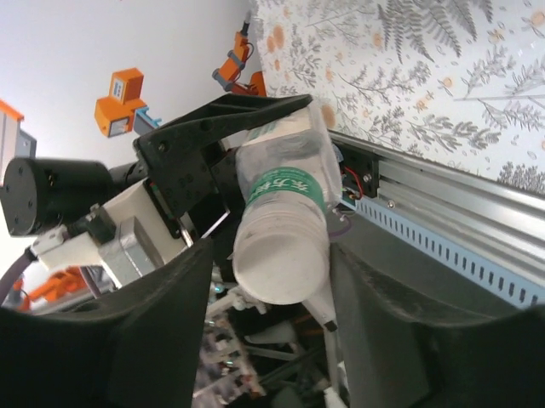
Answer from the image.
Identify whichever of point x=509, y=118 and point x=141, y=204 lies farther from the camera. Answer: point x=509, y=118
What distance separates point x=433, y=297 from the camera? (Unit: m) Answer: about 0.466 m
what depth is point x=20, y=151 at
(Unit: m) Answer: about 0.631 m
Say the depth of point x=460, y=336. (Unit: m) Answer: about 0.046 m
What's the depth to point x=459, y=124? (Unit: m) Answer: about 0.336 m
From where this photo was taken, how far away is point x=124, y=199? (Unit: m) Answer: about 0.220 m
